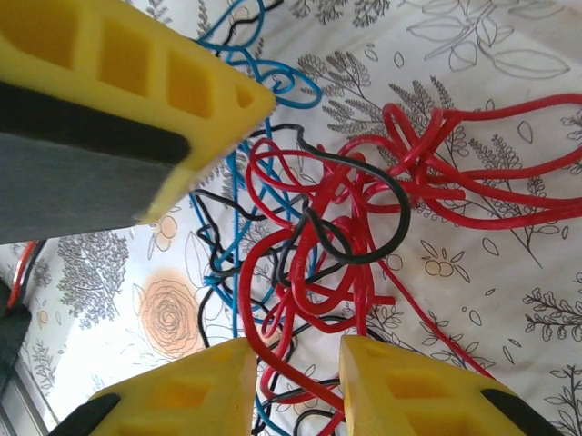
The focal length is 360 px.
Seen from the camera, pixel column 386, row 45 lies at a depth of 125 mm.
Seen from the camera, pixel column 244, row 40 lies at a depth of 150 mm.
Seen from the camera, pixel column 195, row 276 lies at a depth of 162 mm.
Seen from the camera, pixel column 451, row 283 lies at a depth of 117 mm.
